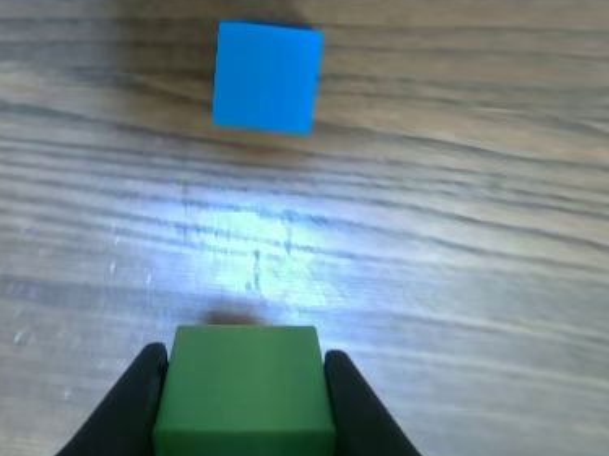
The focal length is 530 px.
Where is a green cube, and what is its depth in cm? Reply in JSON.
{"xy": [244, 421], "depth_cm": 7.4}
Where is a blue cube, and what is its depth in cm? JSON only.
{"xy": [270, 55], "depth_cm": 13.2}
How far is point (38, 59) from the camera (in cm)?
16.1
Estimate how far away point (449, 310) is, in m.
0.184
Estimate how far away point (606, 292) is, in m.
0.179
